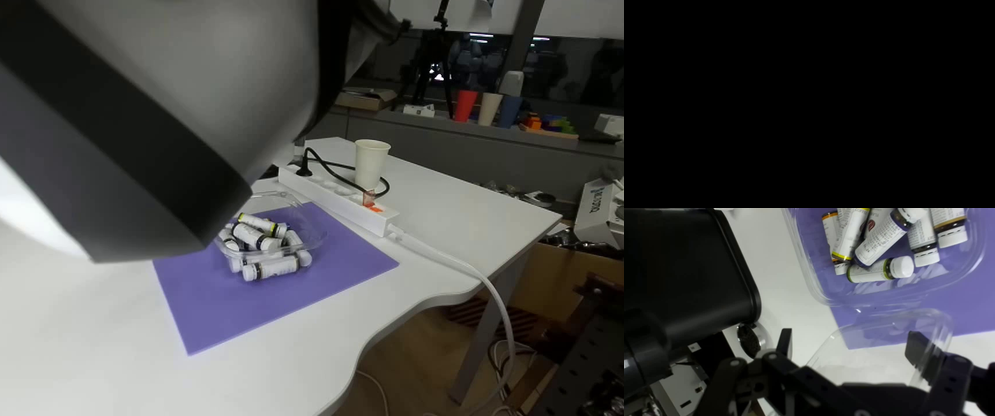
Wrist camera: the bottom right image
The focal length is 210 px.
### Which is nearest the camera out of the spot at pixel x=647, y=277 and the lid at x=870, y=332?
the lid at x=870, y=332

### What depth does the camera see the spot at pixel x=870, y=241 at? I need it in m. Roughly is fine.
0.22 meters

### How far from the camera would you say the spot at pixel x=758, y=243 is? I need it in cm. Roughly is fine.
42 centimeters

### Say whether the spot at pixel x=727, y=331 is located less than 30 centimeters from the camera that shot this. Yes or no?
no

